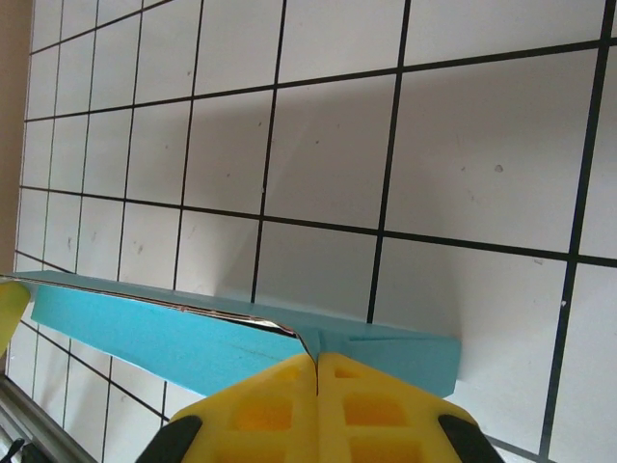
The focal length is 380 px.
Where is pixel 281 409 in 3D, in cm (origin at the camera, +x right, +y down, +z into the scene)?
(-0.5, 3.2, 7.0)

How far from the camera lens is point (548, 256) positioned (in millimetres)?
185

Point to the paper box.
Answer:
[174,333]

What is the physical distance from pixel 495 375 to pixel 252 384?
0.169 meters

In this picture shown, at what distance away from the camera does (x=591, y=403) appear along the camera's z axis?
17.4cm

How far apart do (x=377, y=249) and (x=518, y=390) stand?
0.105 m

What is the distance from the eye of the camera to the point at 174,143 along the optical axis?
361mm

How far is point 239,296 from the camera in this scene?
30.6 cm

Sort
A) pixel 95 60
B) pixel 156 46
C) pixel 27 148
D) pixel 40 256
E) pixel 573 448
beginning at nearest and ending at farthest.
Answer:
1. pixel 573 448
2. pixel 156 46
3. pixel 95 60
4. pixel 40 256
5. pixel 27 148

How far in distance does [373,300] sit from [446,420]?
17.9cm

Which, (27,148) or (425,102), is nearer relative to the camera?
(425,102)

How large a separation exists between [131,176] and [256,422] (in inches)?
15.23

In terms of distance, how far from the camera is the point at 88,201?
457 millimetres

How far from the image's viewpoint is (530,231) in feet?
0.621

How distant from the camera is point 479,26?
0.673 feet

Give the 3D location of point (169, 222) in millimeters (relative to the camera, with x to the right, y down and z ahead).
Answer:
(-132, -13, 362)

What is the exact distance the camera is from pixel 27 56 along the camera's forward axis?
583mm

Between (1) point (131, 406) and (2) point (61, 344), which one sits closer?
(1) point (131, 406)
